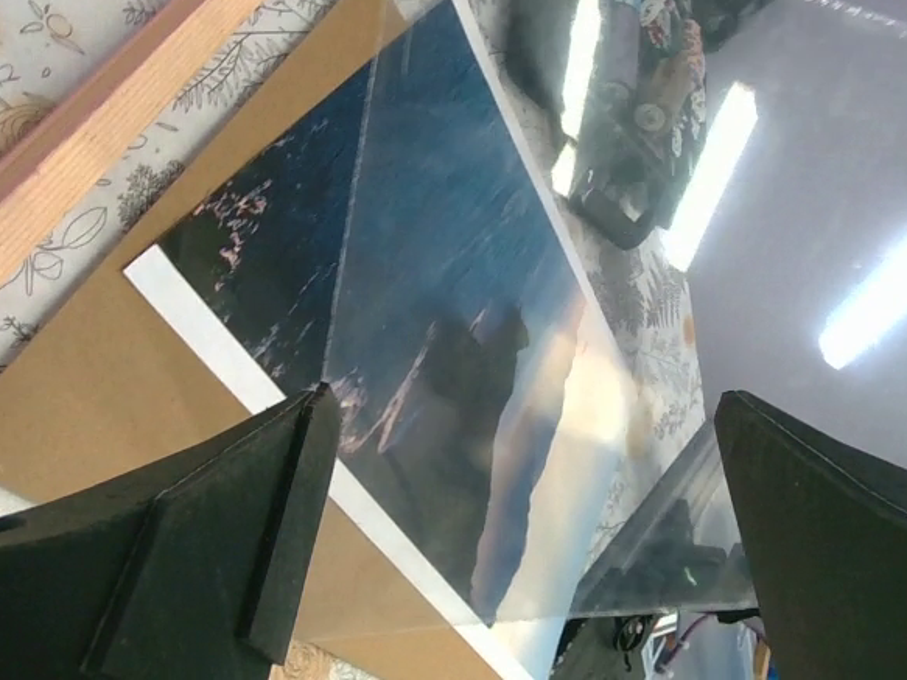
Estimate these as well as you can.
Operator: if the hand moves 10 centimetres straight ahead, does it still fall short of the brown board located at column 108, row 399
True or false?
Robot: false
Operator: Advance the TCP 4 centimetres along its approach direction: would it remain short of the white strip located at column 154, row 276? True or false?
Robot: true
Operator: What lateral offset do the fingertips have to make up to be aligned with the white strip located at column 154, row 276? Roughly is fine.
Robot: left by 14 centimetres
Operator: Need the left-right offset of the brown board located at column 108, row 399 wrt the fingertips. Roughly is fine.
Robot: left by 15 centimetres
